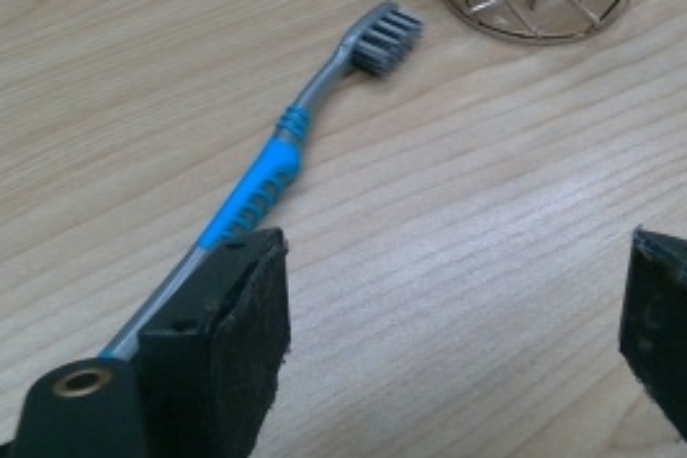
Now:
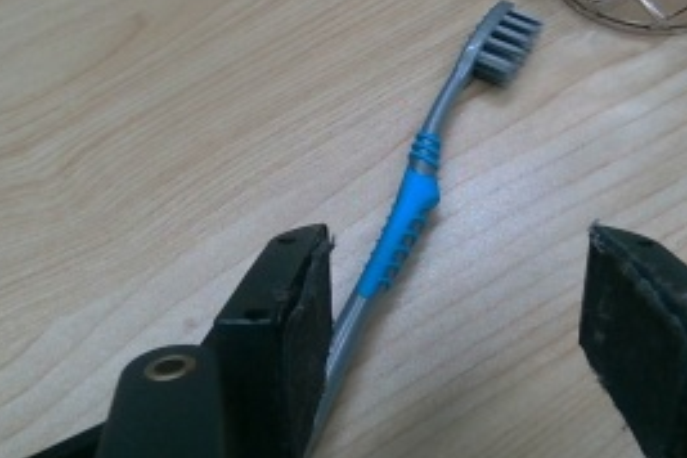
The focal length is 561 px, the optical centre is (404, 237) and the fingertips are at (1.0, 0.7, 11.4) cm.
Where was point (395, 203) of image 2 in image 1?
[252, 165]
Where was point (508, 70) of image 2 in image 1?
[385, 60]
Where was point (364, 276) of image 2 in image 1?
[207, 230]
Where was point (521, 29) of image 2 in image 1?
[401, 25]
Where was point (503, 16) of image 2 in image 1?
[385, 13]
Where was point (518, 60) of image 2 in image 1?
[395, 52]
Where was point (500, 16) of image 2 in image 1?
[382, 13]
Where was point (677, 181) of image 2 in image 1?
[537, 169]
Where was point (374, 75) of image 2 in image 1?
[262, 61]
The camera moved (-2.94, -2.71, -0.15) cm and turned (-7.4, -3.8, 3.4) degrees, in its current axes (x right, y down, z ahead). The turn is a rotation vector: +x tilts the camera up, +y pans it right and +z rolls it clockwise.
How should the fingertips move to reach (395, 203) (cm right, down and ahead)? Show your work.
In image 1: (252, 165)
Lens distortion: small
Without the rotation = (252, 165) rotated by (7.4, 3.8, -3.4) degrees = (282, 100)
Shift in x = 282 − 395 = -113 px
Pixels from centre = 282 − 404 = -122 px
Depth = (focal length × move right − pixels from centre × move ahead) ÷ shift = (561 × (-2.94) − (-122) × (-0.15)) ÷ (-113) = (-1649.34 − 18.3) ÷ (-113) = -1667.64 ÷ (-113) = 14.8 cm
Right of the camera = (x − centre x) × depth ÷ focal length = (395 − 404) × 14.8 ÷ 561 = -0.2 cm
Down from the camera = (y − centre y) × depth ÷ focal length = (203 − 237) × 14.8 ÷ 561 = -0.9 cm
From the fingertips = (right, down, depth) − fingertips = (-0.2, -0.9, 14.8) − (1.0, 0.7, 11.4) = (-1.2, -1.6, 3.4) cm
Between the fingers? no
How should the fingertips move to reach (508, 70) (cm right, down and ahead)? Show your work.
In image 1: (385, 60)
Lens distortion: small
Without the rotation = (385, 60) rotated by (7.4, 3.8, -3.4) degrees = (409, -23)
Shift in x = 409 − 508 = -99 px
Pixels from centre = 409 − 404 = 5 px
Depth = (focal length × move right − pixels from centre × move ahead) ÷ shift = (561 × (-2.94) − 5 × (-0.15)) ÷ (-99) = (-1649.34 − (-0.75)) ÷ (-99) = -1648.59 ÷ (-99) = 16.7 cm
Right of the camera = (x − centre x) × depth ÷ focal length = (508 − 404) × 16.7 ÷ 561 = 3.1 cm
Down from the camera = (y − centre y) × depth ÷ focal length = (70 − 237) × 16.7 ÷ 561 = -5.0 cm
From the fingertips = (right, down, depth) − fingertips = (3.1, -5.0, 16.7) − (1.0, 0.7, 11.4) = (2.1, -5.7, 5.3) cm
Between the fingers? no
